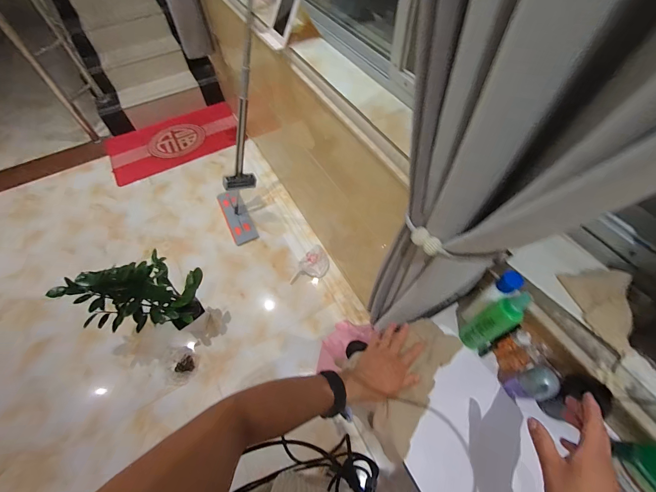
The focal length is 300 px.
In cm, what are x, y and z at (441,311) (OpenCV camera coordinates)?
(23.8, 13.7, 62.6)

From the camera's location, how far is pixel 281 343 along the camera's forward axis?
5.007 ft

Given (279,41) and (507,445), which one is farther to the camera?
(279,41)

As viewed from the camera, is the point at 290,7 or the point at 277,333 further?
the point at 277,333

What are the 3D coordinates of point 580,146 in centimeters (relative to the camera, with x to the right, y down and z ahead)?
(20.3, -8.0, 24.0)

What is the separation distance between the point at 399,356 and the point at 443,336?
0.10 m

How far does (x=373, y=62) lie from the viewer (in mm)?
993

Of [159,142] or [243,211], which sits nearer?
[243,211]

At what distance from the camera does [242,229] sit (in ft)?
6.31

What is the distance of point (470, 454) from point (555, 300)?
11.47 inches

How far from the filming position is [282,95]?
1796 millimetres

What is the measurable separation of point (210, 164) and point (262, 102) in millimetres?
665

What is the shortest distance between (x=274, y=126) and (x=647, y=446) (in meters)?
2.05

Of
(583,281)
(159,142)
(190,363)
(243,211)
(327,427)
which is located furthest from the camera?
(159,142)

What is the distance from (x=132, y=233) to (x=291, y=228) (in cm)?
104.0

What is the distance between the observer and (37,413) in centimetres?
137.4

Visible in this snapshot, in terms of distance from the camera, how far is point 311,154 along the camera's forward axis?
6.540 feet

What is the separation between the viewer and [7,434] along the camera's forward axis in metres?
1.32

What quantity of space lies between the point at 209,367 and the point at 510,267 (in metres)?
1.42

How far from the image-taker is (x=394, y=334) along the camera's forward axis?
0.59 m

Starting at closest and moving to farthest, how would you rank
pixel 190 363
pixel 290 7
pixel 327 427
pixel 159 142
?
pixel 290 7 < pixel 327 427 < pixel 190 363 < pixel 159 142

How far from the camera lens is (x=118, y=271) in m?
1.03

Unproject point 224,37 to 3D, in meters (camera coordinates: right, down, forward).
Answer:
(-0.671, -1.353, 1.934)
